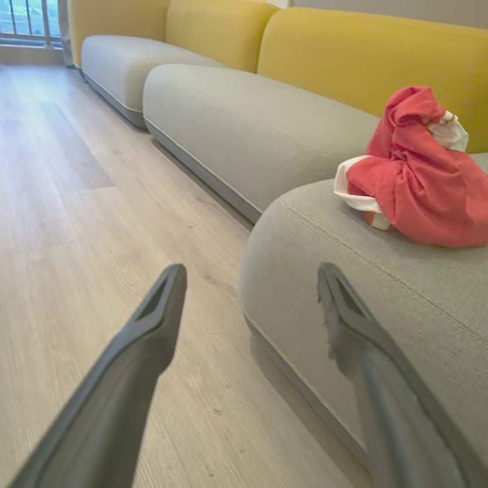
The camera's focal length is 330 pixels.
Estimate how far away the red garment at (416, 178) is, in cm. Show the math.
True size: about 18.5 cm
Endpoints: (379, 125), (465, 246)
Size in the image = sqrt((465 - 379)^2 + (246 - 125)^2) = 148 px
Depth = focal length * true size / size in the image = 330 * 18.5 / 148 = 41.2 cm
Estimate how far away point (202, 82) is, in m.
1.209
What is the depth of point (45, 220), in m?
0.938
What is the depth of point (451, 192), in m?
0.371
